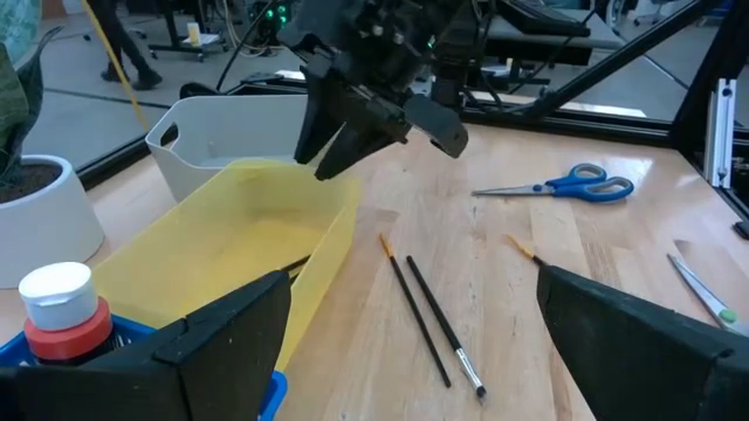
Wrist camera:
The left/right displacement of the blue tray near (134, 328) relative to the tool tip is 0.143 metres to the left.
The approach depth from the fingertips to the blue tray near (134, 328) is about 0.074 metres.
